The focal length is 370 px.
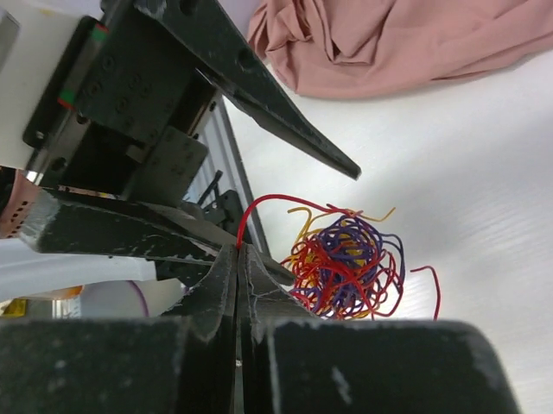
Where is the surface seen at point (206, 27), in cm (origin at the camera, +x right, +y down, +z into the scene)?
(-2.5, -6.4, 13.0)

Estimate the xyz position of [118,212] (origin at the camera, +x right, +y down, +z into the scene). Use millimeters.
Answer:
(-61, 2, 139)

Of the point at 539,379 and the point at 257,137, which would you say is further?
the point at 257,137

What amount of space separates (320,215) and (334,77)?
6.91 inches

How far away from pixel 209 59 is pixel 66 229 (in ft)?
0.263

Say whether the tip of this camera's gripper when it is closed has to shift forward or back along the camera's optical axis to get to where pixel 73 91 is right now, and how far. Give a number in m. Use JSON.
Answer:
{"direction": "back", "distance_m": 0.026}

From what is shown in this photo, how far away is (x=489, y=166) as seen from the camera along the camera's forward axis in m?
0.364

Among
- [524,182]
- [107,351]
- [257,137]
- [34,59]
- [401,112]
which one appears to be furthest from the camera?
[257,137]

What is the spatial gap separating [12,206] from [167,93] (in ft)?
2.279

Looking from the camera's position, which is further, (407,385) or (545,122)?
(545,122)

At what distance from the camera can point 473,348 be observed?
0.034m

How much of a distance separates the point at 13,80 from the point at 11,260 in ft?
0.993

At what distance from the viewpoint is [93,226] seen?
0.433 feet

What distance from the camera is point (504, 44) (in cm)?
35.2

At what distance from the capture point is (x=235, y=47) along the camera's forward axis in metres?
0.140

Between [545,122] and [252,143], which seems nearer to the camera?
[545,122]

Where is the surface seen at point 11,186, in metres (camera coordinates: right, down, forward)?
(-0.505, -0.039, 0.664)

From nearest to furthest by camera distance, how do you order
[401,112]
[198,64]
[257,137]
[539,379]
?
[198,64] < [539,379] < [401,112] < [257,137]

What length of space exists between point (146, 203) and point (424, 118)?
0.334 metres

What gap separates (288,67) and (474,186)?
0.286 metres

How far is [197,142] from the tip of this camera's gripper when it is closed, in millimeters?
71

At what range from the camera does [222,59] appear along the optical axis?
138 millimetres

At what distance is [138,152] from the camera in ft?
0.529

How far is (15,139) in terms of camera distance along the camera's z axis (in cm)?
12.3

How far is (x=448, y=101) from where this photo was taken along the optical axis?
0.399 metres

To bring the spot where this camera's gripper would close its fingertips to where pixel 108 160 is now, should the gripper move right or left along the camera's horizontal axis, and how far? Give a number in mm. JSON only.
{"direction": "left", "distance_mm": 56}

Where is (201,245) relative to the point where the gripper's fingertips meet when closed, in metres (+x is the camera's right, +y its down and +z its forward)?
(-0.018, 0.000, 0.016)
